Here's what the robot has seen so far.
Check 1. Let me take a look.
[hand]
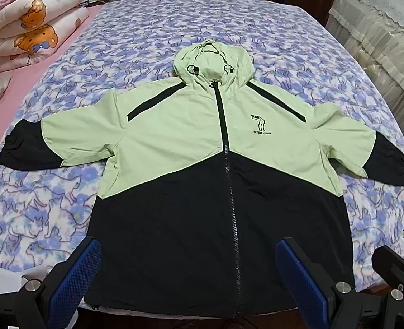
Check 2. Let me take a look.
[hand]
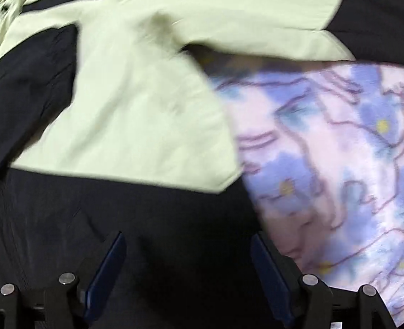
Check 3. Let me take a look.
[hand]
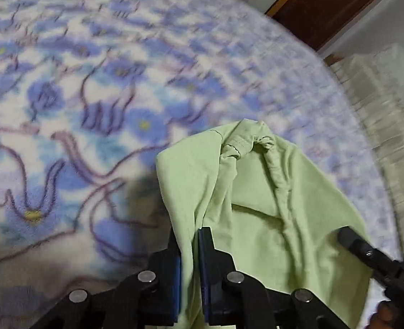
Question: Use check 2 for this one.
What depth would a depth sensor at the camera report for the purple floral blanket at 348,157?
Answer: 15.3 cm.

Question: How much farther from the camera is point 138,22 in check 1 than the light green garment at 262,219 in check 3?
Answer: 79.9 cm.

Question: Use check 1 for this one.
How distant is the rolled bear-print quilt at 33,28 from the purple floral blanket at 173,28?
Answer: 70.9 cm.

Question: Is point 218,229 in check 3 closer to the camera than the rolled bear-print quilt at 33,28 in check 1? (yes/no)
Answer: Yes.

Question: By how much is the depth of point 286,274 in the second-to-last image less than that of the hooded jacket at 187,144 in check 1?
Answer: 43.6 cm.

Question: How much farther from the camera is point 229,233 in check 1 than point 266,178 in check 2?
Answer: 24.2 cm.

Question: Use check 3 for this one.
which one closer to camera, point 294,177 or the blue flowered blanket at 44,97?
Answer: The blue flowered blanket at 44,97.

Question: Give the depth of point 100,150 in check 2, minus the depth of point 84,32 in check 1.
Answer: -74.3 cm.

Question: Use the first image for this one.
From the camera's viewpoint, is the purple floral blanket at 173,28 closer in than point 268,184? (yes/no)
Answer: No.

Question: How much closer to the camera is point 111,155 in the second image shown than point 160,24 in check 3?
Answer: 13.0 cm.

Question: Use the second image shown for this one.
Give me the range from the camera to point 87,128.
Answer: 18.0 cm.

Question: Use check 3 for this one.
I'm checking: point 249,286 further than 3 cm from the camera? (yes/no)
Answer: Yes.

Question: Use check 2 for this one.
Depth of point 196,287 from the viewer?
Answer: 15.8 cm.

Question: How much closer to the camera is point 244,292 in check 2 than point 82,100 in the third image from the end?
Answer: 45.0 cm.

